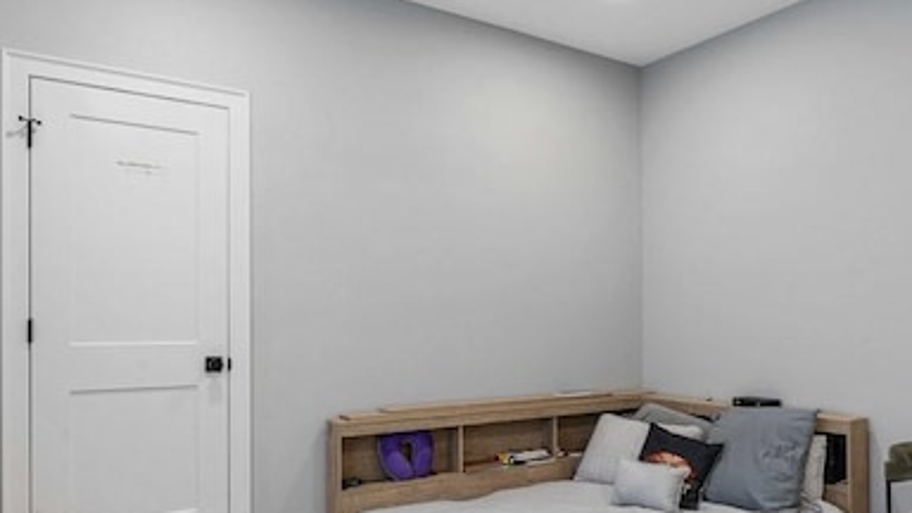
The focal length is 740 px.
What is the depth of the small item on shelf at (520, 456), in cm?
418.4
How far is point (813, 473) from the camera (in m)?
3.629
